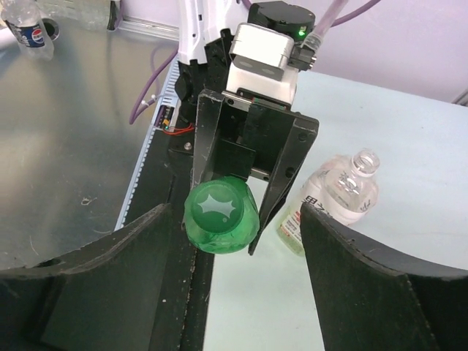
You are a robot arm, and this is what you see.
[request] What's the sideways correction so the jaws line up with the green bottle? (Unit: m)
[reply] Left: 0.007 m.
